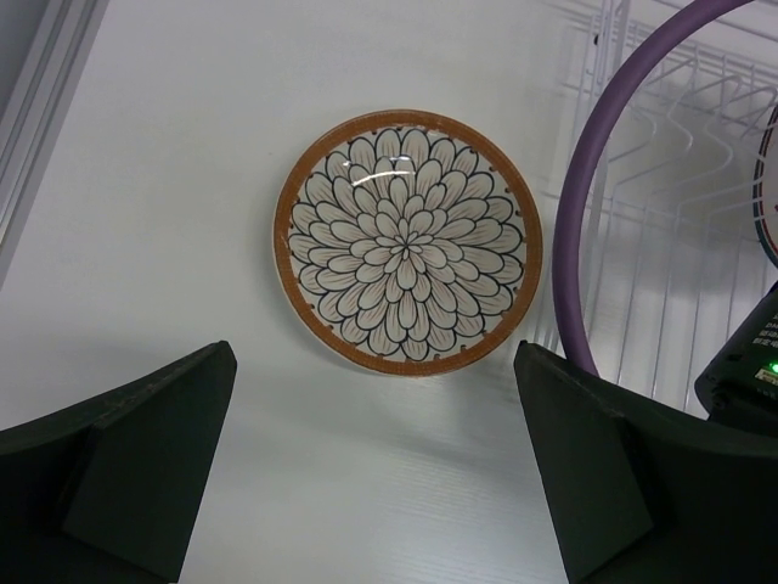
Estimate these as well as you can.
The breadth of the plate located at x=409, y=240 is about 0.20 meters.
